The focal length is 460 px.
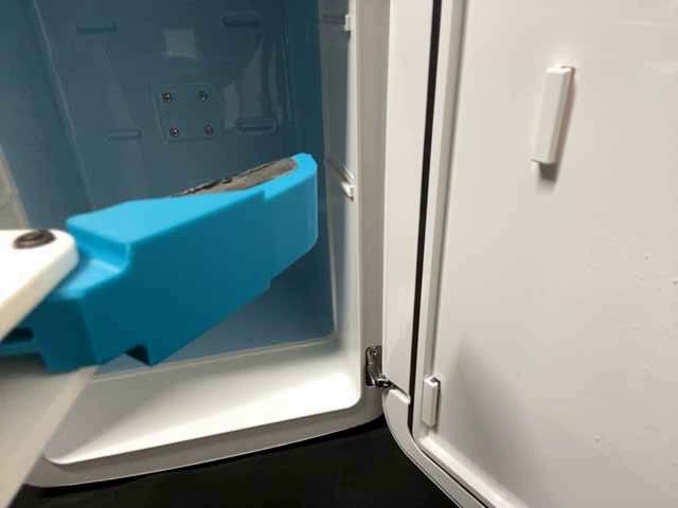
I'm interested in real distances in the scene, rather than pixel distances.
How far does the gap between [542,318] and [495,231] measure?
4.3cm

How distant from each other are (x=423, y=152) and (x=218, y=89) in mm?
260

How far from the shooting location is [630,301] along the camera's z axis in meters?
0.170

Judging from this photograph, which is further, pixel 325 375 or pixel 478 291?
pixel 325 375

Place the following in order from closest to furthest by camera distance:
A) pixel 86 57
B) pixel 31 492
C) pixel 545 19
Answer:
pixel 545 19
pixel 31 492
pixel 86 57

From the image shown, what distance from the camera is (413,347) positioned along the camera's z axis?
0.277 m

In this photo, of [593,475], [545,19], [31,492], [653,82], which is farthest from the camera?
[31,492]

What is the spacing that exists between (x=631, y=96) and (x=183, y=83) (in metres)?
0.356

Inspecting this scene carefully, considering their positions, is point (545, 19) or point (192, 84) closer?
point (545, 19)

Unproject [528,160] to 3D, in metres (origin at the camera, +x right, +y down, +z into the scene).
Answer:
(0.077, -0.038, 0.186)

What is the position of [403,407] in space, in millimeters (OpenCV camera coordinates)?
(45, 101, 304)

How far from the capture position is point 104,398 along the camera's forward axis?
1.155ft

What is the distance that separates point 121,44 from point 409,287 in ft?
1.025

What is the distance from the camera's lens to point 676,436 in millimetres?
171

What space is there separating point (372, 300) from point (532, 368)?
108 millimetres

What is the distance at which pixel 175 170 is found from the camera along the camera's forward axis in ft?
1.428

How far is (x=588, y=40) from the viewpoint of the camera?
0.156 meters

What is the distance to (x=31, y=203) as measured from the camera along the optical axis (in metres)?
0.325

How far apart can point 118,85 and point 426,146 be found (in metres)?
0.299

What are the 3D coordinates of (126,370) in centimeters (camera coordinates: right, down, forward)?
(-16.8, 9.4, 37.5)

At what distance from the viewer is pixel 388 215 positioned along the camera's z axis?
10.22 inches

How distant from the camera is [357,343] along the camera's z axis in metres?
0.322

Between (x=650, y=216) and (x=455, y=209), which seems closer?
(x=650, y=216)
